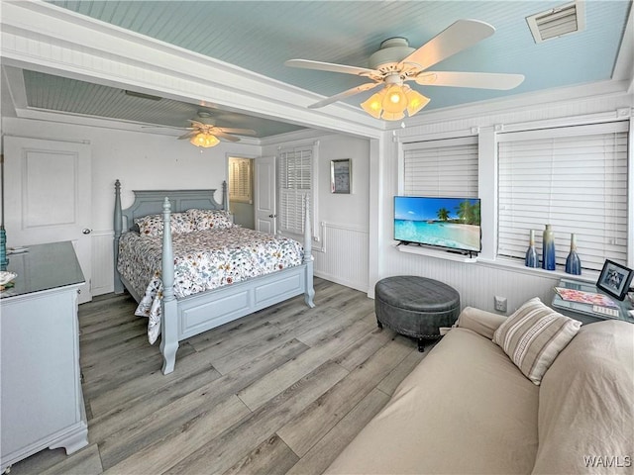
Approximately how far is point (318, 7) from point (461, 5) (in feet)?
2.24

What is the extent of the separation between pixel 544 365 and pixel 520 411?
33 cm

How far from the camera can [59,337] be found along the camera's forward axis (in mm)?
1702

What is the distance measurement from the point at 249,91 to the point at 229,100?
0.56ft

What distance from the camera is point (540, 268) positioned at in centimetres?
279

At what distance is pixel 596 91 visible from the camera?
2438 mm

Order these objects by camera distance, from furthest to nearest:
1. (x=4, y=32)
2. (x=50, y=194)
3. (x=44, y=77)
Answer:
(x=50, y=194)
(x=44, y=77)
(x=4, y=32)

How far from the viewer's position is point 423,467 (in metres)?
1.08

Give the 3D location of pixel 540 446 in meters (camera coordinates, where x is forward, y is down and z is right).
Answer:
(1.07, 0.74, 0.78)

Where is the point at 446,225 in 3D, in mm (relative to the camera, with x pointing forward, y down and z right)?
(3324, -135, 1406)

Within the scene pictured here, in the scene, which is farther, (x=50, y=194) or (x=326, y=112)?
(x=50, y=194)

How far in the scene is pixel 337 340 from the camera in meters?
3.00

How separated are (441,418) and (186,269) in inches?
89.5

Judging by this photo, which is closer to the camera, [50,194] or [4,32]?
[4,32]

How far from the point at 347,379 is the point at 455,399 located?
111 cm

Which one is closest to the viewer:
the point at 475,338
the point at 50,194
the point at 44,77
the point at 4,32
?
the point at 4,32

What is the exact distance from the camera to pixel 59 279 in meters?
1.75

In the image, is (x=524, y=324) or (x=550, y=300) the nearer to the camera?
(x=524, y=324)

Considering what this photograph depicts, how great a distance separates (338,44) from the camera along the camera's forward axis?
1.82 m

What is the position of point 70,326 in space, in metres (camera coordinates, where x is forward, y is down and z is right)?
(1.74, 0.50, -1.40)

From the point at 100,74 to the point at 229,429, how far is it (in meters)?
2.22

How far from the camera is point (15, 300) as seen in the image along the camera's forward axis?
1535 millimetres

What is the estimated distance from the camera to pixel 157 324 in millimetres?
2588
